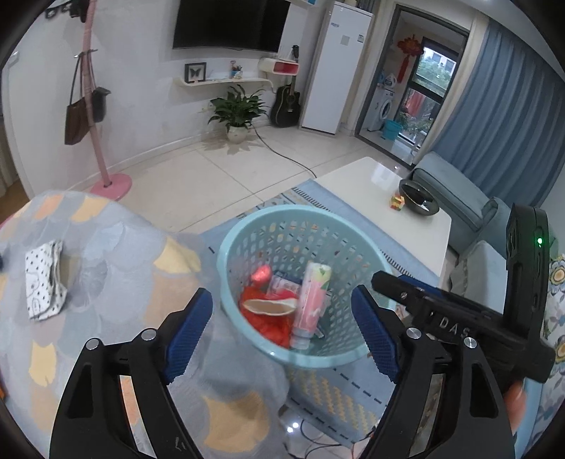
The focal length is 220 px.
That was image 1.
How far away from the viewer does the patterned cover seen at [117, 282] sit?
Roughly 14.0 cm from the viewpoint.
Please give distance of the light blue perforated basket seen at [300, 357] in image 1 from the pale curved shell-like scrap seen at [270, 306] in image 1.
Roughly 13.3 cm in a straight line.
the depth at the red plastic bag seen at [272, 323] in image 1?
36.6 cm from the camera.
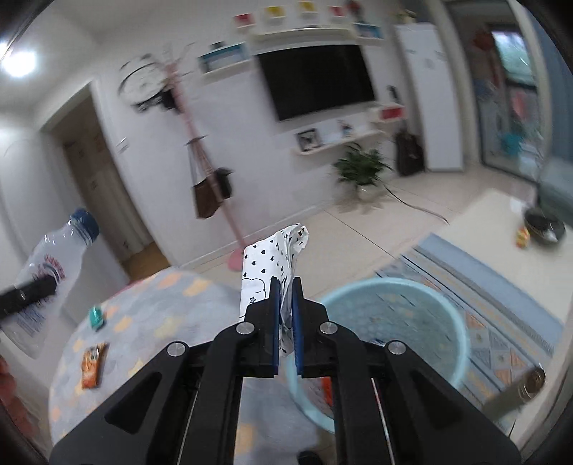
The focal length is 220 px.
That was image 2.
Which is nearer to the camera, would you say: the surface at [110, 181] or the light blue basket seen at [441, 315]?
The light blue basket seen at [441, 315] sits closer.
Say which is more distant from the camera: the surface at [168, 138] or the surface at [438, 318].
My answer is the surface at [168, 138].
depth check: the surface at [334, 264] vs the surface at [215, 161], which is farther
The surface at [215, 161], it's more distant.
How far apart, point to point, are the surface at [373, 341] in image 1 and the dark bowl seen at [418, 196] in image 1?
About 114.3 cm.
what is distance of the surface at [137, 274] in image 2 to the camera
Maybe 221.4 cm.
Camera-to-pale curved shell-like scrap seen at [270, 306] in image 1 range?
I'd say 33.4 cm.
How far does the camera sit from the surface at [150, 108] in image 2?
Approximately 126.4 cm.
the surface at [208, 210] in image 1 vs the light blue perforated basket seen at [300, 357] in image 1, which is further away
The surface at [208, 210] in image 1 is further away.
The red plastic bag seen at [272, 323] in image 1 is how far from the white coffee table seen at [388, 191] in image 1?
My estimate is 93.5 cm.
